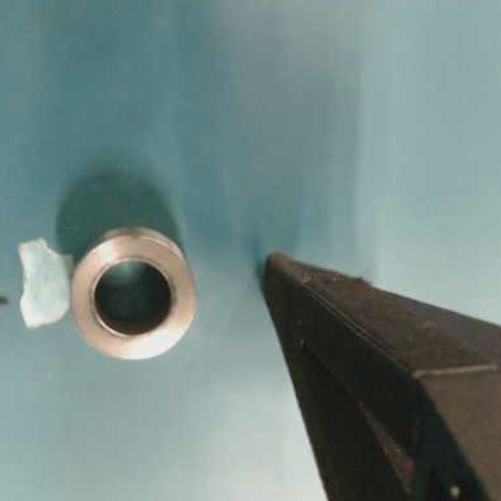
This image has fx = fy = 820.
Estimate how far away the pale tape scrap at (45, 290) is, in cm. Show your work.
Real span ≈ 1.8 cm
Opposite edges: (44, 238), (46, 325)
Apparent span = √((46 − 44)² + (325 − 238)²) = 87 px
Distance from the camera = focal length × real span / apparent span = 820 × 1.8 / 87 = 17.0 cm
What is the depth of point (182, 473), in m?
0.178
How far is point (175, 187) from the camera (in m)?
0.167
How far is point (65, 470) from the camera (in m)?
0.177
